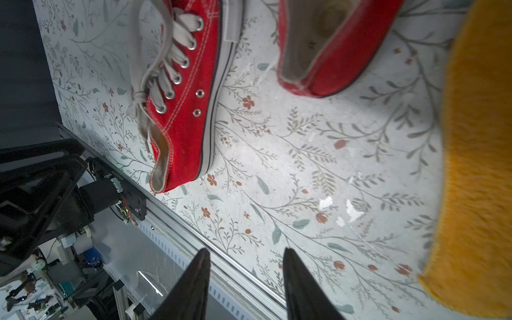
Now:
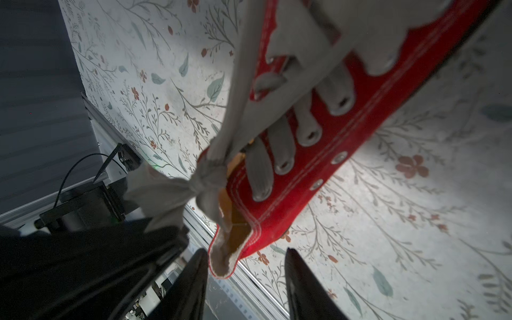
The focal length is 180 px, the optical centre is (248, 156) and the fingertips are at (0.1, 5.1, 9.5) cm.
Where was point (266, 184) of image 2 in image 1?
[161, 102]
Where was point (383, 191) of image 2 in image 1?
[243, 121]
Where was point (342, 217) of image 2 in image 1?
[234, 148]
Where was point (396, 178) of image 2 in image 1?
[245, 111]
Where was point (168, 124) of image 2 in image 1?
[130, 124]
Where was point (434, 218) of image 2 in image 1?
[264, 127]
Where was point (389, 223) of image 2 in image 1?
[252, 140]
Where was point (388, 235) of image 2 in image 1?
[254, 149]
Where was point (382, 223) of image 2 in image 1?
[250, 142]
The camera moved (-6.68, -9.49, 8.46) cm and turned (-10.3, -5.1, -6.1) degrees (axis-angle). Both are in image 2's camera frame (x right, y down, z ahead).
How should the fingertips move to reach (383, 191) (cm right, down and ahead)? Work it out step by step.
Match in image 1: (243, 121)
Lens distortion: small
With the camera's turn undone = (243, 121) rotated by (10.3, 5.1, 6.1) degrees = (265, 86)
Parallax in x = 265 - 383 = -118 px
Pixels from centre = 265 - 248 = 17 px
Depth = (focal length * move right - pixels from centre * move ahead) / parallax = (180 * (-6.68) - 17 * 8.46) / (-118) = (-1202.4 - 143.82) / (-118) = -1346.22 / (-118) = 11.4 cm
Right of the camera ~ 8.7 cm
Down from the camera ~ 2.0 cm
From the fingertips = (right, down, depth) - fingertips = (8.7, 2.0, 11.4) - (0.1, 5.1, 9.5) = (8.6, -3.1, 1.9) cm
Between the fingers? no
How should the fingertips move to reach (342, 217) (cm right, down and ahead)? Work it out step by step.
Match in image 1: (234, 148)
Lens distortion: small
With the camera's turn undone = (234, 148) rotated by (10.3, 5.1, 6.1) degrees = (253, 114)
Parallax in y = 114 - 217 = -103 px
Pixels from centre = 114 - 156 = -42 px
Depth = (focal length * move down - pixels from centre * move ahead) / parallax = (180 * (-9.49) - (-42) * 8.46) / (-103) = (-1708.2 - (-355.32)) / (-103) = -1352.88 / (-103) = 13.1 cm
Right of the camera ~ 6.8 cm
Down from the camera ~ 4.2 cm
From the fingertips = (right, down, depth) - fingertips = (6.8, 4.2, 13.1) - (0.1, 5.1, 9.5) = (6.7, -0.9, 3.6) cm
Between the fingers? no
